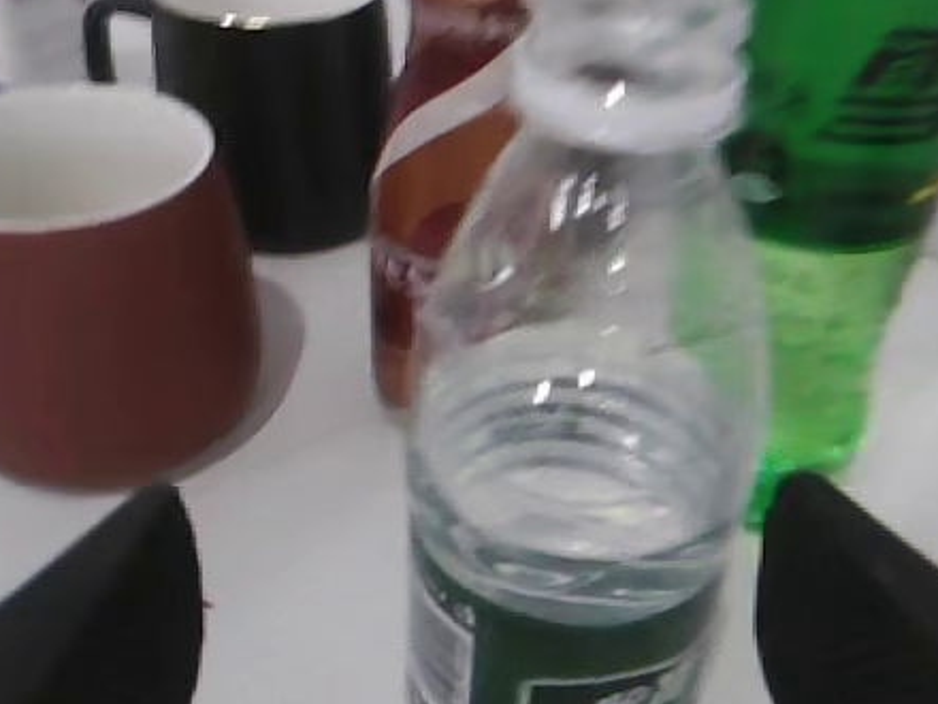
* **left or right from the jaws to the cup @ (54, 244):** left
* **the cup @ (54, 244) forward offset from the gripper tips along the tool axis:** 12.9 cm
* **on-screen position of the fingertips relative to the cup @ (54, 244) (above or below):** below
